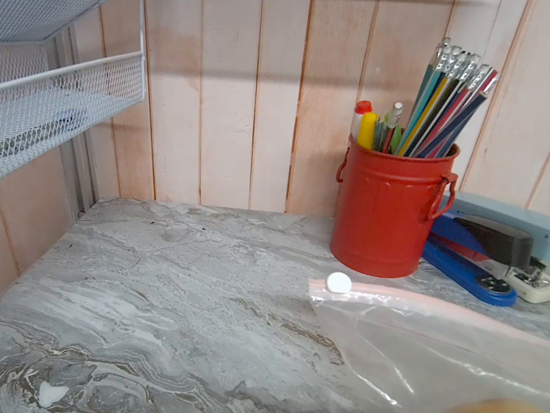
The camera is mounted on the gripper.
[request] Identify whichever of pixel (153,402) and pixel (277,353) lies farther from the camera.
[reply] pixel (277,353)
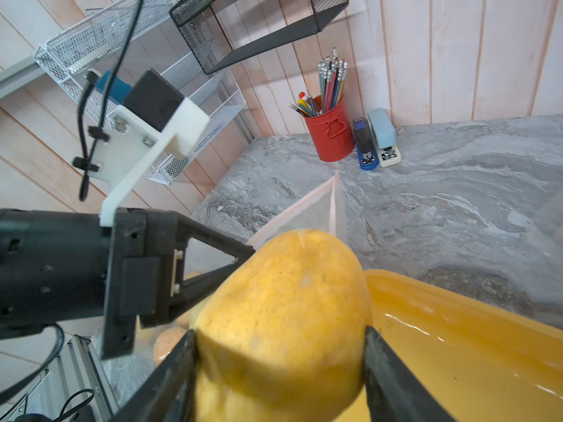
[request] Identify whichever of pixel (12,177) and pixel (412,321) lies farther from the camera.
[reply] pixel (12,177)
